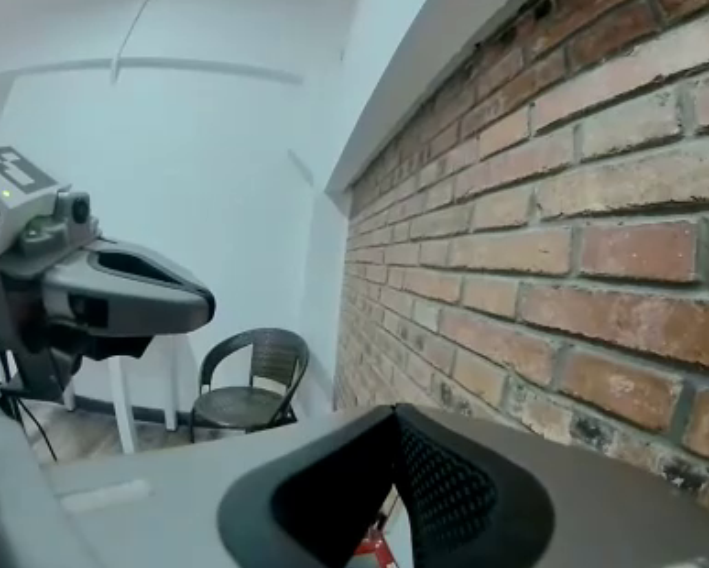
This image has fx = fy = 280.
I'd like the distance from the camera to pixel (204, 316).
179 mm or so.
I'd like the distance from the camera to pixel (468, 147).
413 mm or so.
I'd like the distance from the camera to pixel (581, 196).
209 mm or so.
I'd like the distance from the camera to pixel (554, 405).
225 mm or so.
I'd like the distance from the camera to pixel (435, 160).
533 mm or so.
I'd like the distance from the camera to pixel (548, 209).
251 mm or so.
